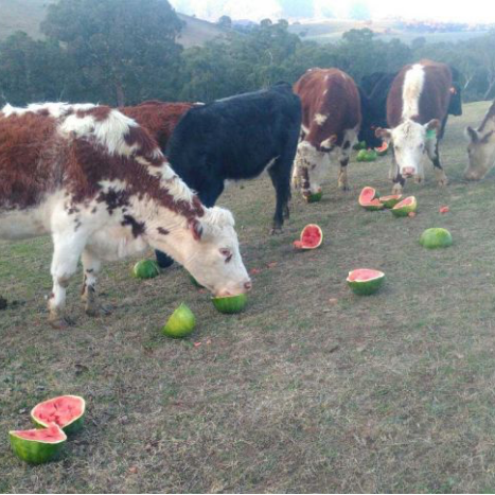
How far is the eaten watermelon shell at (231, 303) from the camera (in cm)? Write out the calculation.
Edge pixels: (213, 304), (247, 301)
True size ~ 38.9 cm
Size in pixels = sqrt((247 - 213)**2 + (304 - 301)**2) = 34 px
Focal length ~ 560 px
Depth = focal length * true size / size in pixels = 560 * 38.9 / 34 = 640.7 cm
